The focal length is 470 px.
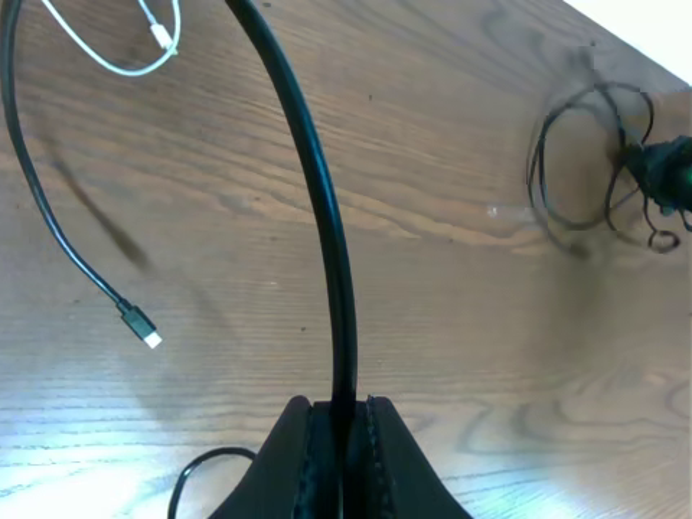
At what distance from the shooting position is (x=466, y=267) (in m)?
0.508

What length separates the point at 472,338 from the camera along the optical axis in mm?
509

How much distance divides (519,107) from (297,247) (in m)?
0.353

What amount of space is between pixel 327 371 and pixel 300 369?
27 millimetres

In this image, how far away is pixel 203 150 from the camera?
0.353 meters

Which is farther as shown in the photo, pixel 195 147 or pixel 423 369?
pixel 423 369

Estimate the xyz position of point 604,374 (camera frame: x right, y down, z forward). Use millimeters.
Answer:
(365, 162, 658)

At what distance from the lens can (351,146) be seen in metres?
0.428

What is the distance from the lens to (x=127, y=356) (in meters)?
0.319

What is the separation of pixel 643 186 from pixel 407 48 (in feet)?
1.278

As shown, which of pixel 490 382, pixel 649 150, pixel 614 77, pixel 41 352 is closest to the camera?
pixel 41 352

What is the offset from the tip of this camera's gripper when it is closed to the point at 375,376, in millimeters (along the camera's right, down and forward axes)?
(29, 75, 340)

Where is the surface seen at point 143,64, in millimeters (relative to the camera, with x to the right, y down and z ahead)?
(-144, -139, 330)

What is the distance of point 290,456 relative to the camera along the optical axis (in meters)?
0.068

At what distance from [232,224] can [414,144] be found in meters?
0.210

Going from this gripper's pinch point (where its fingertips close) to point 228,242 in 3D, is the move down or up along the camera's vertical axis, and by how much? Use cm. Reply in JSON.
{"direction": "up", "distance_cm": 4.7}

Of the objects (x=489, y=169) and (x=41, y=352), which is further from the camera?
(x=489, y=169)

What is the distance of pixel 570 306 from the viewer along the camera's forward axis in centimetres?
61.4

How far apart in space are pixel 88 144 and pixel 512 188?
445 millimetres

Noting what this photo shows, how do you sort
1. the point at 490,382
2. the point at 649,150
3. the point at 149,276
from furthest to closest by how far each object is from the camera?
1. the point at 649,150
2. the point at 490,382
3. the point at 149,276

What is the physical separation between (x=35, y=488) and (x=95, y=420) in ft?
0.162

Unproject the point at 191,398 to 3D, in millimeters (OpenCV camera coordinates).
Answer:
(-114, 102, 342)

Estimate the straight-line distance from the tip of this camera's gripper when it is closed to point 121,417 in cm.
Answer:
27.8

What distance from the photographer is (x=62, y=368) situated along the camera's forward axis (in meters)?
0.298

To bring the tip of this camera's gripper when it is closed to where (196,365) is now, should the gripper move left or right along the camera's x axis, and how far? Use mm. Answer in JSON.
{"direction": "left", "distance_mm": 109}

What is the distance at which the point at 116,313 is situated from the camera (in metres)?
0.316

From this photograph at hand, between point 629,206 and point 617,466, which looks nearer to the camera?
point 617,466
